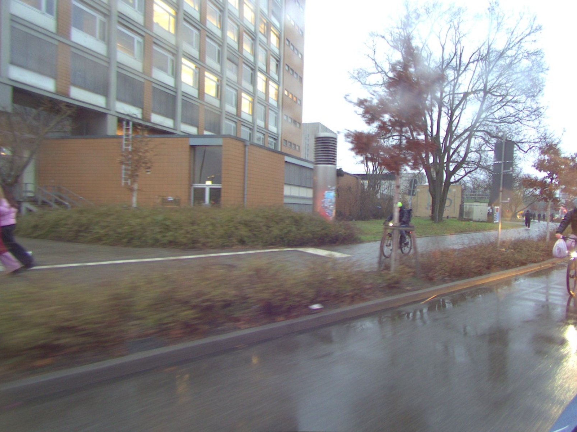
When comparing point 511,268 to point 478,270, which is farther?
point 511,268

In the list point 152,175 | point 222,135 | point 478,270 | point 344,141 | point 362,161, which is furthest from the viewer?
point 152,175

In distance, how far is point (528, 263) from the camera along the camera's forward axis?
10.3 m

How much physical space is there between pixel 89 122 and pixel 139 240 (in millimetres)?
19562

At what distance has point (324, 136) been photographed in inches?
565

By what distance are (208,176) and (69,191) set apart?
9.07m

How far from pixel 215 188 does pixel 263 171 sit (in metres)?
3.23

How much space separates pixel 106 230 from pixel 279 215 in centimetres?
580

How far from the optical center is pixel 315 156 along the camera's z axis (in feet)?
48.0

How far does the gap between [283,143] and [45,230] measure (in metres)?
41.6

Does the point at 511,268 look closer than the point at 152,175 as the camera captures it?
Yes

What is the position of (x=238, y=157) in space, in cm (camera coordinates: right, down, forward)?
(-282, -321, 2034)

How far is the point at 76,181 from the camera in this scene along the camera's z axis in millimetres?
23041

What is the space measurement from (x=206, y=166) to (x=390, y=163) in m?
16.7

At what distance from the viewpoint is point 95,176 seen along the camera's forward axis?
22569 millimetres

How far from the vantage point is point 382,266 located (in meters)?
7.87

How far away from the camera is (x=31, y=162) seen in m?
24.3

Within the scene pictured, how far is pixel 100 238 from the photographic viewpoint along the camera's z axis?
489 inches

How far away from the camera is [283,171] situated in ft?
81.9

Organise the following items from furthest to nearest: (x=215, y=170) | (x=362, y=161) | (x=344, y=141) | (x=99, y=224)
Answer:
(x=215, y=170)
(x=99, y=224)
(x=362, y=161)
(x=344, y=141)

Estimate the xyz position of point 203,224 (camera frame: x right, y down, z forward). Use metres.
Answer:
(-2.72, 0.27, 11.65)

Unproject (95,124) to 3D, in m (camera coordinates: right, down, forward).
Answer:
(-14.03, -6.43, 26.80)

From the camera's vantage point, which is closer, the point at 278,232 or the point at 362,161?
the point at 362,161
